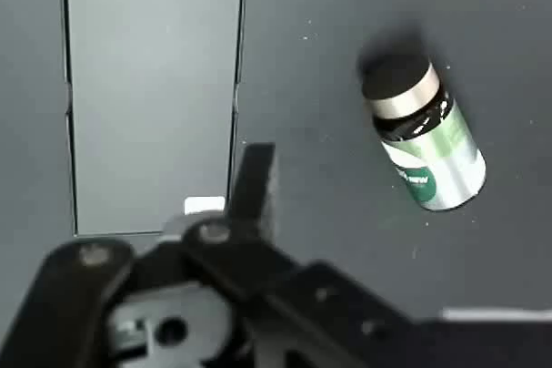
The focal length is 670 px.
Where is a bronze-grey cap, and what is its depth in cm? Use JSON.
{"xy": [400, 80], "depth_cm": 48.9}
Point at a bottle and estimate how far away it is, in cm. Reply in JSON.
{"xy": [428, 144], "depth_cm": 49.4}
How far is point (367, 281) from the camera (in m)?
0.61
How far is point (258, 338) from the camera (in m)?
0.10
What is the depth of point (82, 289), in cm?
9.9
